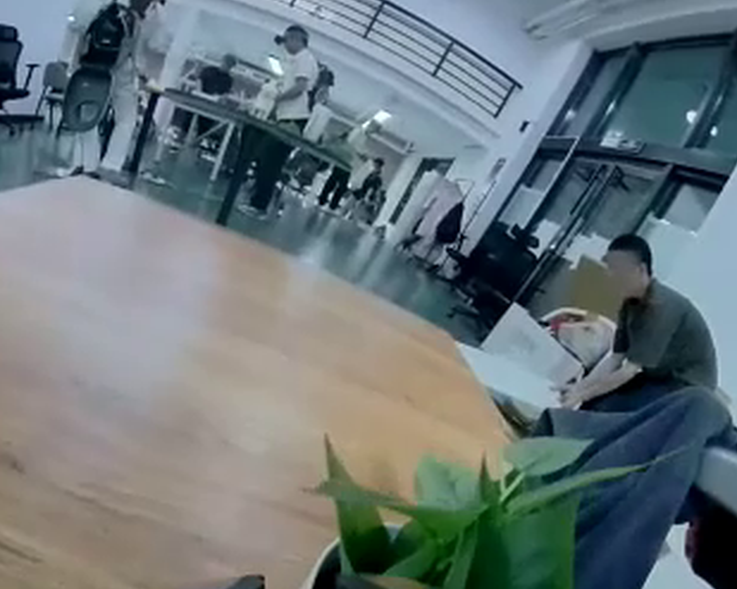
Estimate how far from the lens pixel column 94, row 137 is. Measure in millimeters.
About 2196 mm.
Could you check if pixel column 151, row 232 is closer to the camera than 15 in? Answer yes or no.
No
